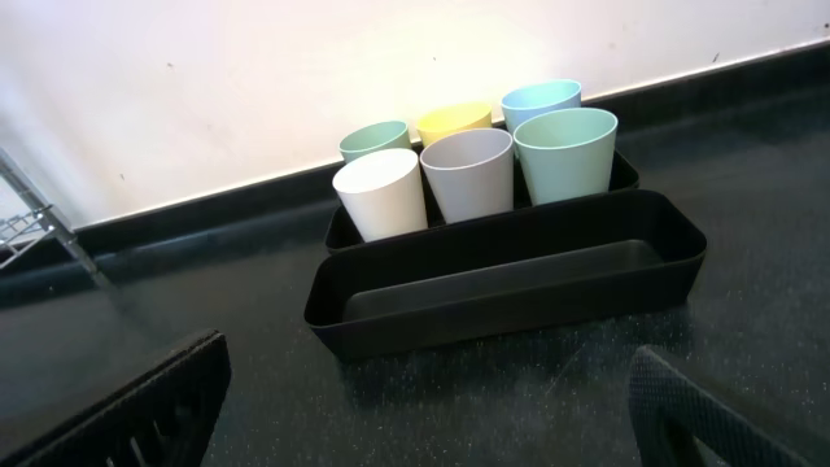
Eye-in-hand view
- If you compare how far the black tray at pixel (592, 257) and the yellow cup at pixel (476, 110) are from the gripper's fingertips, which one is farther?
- the yellow cup
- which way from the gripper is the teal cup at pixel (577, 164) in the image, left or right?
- right
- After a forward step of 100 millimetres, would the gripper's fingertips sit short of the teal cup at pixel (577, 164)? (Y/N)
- Y
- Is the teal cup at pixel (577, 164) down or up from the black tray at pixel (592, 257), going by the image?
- up
